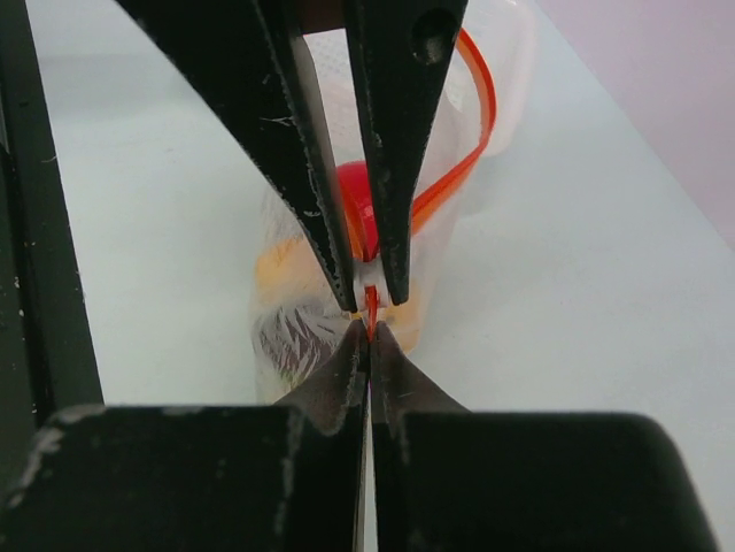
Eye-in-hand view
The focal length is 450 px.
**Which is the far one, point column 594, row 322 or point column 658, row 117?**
point column 658, row 117

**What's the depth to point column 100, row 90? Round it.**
46 centimeters

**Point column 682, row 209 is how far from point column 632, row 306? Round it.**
19 centimeters

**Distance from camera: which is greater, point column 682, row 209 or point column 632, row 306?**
point column 682, row 209

